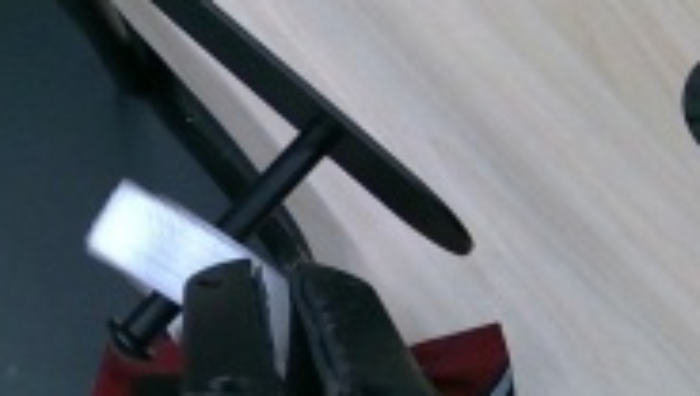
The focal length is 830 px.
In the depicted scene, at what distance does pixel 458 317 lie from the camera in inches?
11.59

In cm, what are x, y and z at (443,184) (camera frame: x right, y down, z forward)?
(3.1, -0.4, 30.6)

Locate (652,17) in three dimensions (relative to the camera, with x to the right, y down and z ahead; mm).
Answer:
(105, -63, 326)

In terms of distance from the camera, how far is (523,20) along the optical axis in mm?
323

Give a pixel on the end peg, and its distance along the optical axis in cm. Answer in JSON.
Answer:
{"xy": [275, 188], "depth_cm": 9.8}

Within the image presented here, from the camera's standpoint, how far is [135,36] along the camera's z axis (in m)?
0.277

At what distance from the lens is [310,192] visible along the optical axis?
0.989ft

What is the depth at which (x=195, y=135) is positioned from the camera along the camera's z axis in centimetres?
29.7

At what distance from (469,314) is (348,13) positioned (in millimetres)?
119

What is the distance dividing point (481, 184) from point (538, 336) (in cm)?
5.6

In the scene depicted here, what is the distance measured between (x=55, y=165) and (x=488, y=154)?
6.17 inches

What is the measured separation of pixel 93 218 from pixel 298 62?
0.312ft

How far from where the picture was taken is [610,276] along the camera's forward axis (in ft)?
0.990

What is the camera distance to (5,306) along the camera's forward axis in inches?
11.09

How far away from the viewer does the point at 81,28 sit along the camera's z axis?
0.307 m
